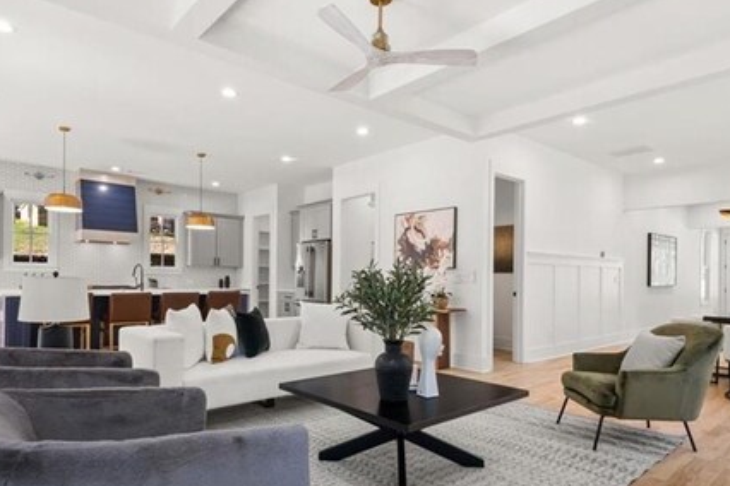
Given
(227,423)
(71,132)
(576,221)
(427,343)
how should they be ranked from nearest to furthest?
1. (427,343)
2. (227,423)
3. (71,132)
4. (576,221)

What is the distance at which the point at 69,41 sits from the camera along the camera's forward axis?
12.0 ft

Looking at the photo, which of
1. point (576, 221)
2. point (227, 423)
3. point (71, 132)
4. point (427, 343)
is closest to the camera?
point (427, 343)

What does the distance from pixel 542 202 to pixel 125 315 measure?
5.40 m

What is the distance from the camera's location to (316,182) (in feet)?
29.3

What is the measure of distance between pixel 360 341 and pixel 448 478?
1.92 metres

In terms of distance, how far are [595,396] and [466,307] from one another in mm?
2756

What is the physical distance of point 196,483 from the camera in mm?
993

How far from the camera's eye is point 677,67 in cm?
402

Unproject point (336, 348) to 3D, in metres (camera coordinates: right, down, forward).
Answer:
(-0.26, 0.95, 4.32)

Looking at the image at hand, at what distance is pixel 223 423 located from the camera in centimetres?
341

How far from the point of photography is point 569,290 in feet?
22.6

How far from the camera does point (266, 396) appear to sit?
3.53 metres

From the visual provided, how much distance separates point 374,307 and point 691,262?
9620 millimetres

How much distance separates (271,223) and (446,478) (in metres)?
7.03

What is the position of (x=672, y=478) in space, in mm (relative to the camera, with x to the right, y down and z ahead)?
(1676, 1298, 2698)

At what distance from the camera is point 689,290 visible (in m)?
9.88

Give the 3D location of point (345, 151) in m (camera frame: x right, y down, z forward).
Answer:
(-0.29, -1.23, 6.90)

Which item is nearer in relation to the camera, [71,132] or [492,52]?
[492,52]

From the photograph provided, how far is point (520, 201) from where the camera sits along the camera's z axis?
248 inches

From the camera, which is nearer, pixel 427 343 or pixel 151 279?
pixel 427 343

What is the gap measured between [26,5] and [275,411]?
10.5 feet

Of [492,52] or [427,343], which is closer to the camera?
[427,343]
